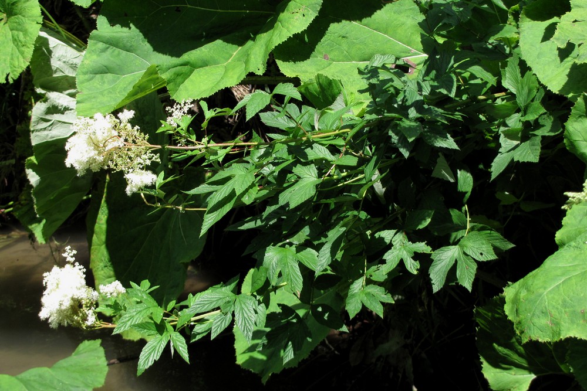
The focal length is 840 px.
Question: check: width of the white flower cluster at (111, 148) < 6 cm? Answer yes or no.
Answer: No.

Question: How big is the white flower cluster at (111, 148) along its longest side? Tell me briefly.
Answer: 11.7 cm end to end.

